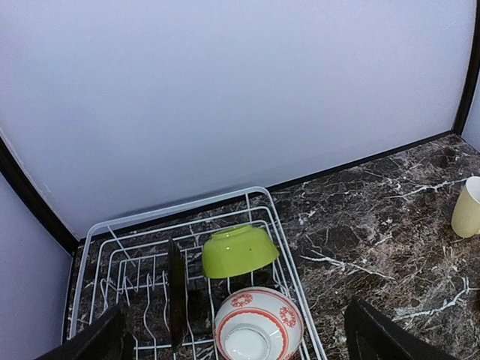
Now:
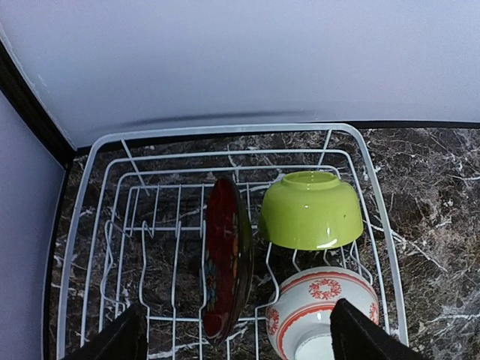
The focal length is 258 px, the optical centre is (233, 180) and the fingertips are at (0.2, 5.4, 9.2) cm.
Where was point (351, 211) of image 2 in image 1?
[257, 246]
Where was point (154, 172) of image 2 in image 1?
[134, 247]
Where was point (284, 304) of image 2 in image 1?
[218, 317]
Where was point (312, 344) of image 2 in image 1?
[234, 336]
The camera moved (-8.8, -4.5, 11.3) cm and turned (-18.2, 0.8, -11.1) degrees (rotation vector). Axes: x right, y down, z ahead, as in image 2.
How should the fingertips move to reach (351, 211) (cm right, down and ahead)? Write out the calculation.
Same point in image 1: (257, 246)
Lens distortion: too large to triangulate
Depth ≈ 21.6 cm
Right of the camera ≈ 10.7 cm
Down from the camera ≈ 2.8 cm
From the fingertips = (right, down, depth) - fingertips = (10.7, 2.8, 21.6) - (0.2, 5.4, 9.2) = (10.5, -2.6, 12.4) cm
Between the fingers? no
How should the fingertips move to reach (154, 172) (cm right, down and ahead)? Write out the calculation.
Same point in image 1: (134, 247)
Lens distortion: too large to triangulate
Depth ≈ 32.4 cm
Right of the camera ≈ -10.3 cm
Down from the camera ≈ -1.0 cm
From the fingertips = (right, down, depth) - fingertips = (-10.3, -1.0, 32.4) - (0.2, 5.4, 9.2) = (-10.5, -6.4, 23.2) cm
Between the fingers? no
